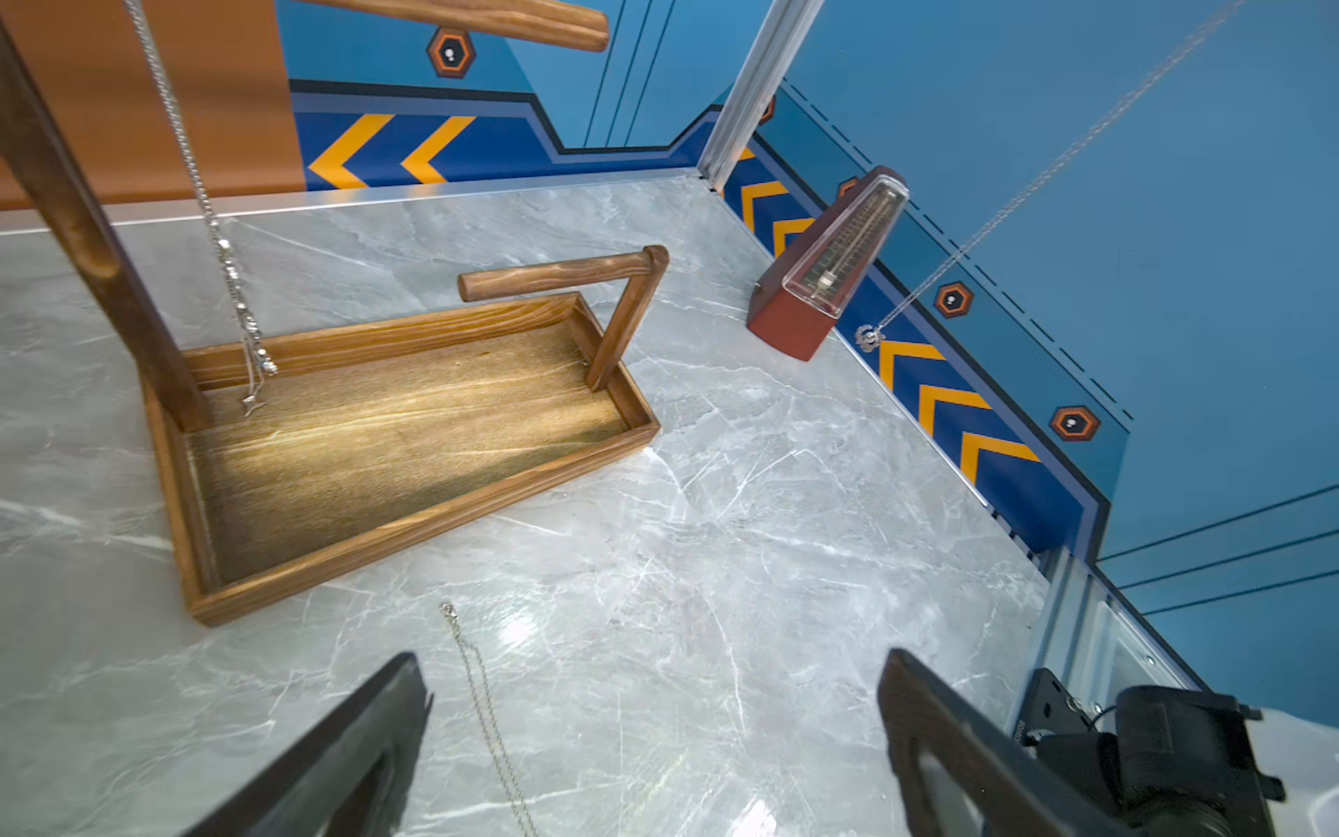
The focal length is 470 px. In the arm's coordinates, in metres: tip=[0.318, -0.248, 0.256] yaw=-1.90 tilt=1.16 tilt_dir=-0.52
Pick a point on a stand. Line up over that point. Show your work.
Stand: at (427, 526)
Where the gripper would land: (490, 754)
Offset right in the image ≈ -0.064 m
Offset up in the image ≈ 0.108 m
Image right, in the arm's axes = (cos(yaw), sin(yaw)) = (cos(-1.90), sin(-1.90)) = (-0.323, -0.946)
Image up, in the arm's axes = (-sin(yaw), cos(yaw)) = (0.946, -0.323)
Move = offset right × image right + offset up × image up = -0.064 × (-0.323, -0.946) + 0.108 × (0.946, -0.323) = (0.123, 0.026) m
Target = tip + move = (0.318, -0.248) + (0.123, 0.026) = (0.441, -0.222) m
Distance to move = √(0.123² + 0.026²) = 0.126 m
Lined up to begin with (within 0.02 m)? 0.126 ≥ 0.02, so no
